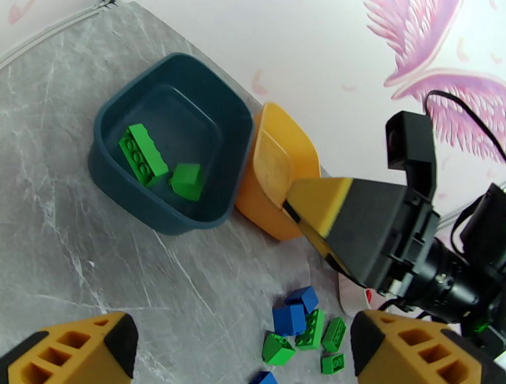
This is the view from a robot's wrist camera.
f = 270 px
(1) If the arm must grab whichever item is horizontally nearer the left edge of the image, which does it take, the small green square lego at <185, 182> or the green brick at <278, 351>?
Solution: The small green square lego.
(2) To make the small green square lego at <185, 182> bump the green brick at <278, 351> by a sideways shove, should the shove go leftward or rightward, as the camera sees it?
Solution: Rightward.
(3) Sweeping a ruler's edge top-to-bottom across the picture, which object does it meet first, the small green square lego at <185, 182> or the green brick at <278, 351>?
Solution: The small green square lego.
